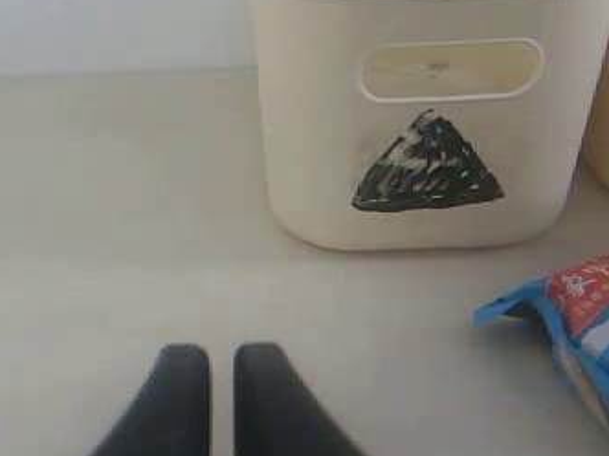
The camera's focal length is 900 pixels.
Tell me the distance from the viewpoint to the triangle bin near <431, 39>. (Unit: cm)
38.6

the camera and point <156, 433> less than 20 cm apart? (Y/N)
Y

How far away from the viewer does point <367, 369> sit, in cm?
40.0

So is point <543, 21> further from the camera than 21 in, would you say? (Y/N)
N

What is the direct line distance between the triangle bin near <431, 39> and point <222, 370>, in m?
0.304

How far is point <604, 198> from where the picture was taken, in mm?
520

